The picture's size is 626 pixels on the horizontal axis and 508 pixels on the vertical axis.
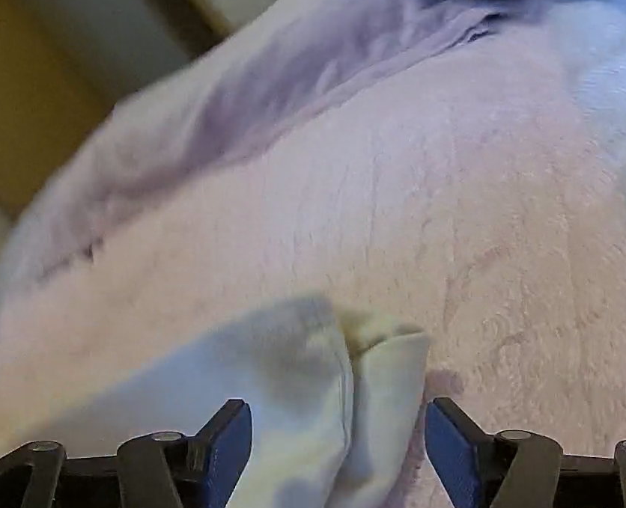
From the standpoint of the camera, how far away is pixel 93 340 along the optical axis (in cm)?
51.9

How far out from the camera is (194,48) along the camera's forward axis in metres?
3.15

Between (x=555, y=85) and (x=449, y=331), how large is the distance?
22.3 centimetres

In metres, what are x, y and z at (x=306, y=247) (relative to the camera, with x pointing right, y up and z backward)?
(-0.005, 0.005, -0.403)

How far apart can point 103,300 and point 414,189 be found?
0.37 meters

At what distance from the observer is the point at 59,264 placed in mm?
766

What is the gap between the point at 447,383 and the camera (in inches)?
9.10

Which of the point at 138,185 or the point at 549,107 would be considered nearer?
the point at 549,107

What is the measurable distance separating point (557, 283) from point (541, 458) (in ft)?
0.56

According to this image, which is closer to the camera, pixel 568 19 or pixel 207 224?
pixel 568 19

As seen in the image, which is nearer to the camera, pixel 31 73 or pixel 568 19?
pixel 568 19

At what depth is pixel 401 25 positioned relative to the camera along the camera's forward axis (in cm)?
55.0

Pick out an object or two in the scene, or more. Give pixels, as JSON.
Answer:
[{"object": "cream garment", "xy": [378, 395]}]

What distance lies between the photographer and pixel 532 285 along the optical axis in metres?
0.24

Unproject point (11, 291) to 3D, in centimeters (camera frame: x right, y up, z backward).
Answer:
(-50.8, -5.9, -84.5)

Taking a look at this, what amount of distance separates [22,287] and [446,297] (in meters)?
0.77

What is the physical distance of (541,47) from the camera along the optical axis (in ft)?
1.37

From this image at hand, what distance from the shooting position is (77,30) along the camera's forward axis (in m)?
2.78
